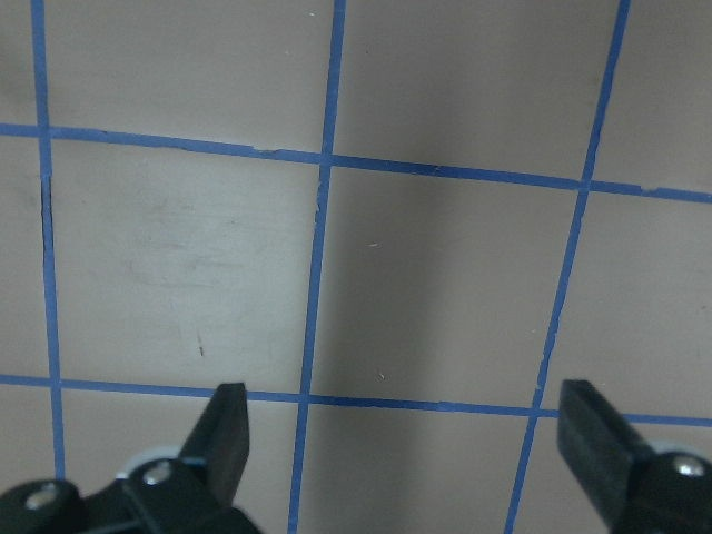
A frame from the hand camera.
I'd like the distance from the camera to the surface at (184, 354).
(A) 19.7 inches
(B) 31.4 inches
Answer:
(A) 19.7 inches
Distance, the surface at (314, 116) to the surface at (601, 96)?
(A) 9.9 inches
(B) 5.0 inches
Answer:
(A) 9.9 inches
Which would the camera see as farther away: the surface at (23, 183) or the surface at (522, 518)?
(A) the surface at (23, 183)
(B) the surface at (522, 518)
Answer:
(B) the surface at (522, 518)
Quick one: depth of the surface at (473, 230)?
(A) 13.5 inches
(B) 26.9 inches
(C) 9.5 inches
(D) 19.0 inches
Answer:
(D) 19.0 inches
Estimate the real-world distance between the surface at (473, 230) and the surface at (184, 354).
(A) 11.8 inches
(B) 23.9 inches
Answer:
(A) 11.8 inches
